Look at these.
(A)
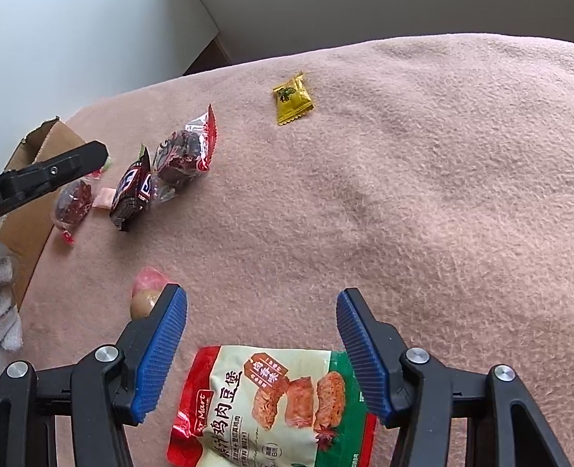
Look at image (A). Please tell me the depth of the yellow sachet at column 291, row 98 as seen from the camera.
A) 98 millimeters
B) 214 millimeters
B)
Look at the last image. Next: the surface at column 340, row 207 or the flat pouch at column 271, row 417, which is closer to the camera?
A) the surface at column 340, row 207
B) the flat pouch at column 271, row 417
B)
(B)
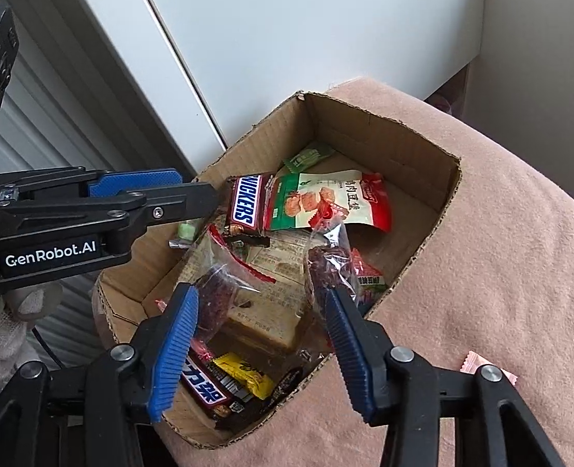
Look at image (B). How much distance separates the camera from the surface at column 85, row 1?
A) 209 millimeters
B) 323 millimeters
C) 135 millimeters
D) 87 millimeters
C)
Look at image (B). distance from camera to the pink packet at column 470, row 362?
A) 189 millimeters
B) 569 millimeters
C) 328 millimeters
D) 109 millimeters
A)
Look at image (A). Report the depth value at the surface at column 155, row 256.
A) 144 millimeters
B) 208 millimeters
B)
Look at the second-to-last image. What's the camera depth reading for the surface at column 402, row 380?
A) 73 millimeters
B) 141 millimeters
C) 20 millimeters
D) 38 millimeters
A)
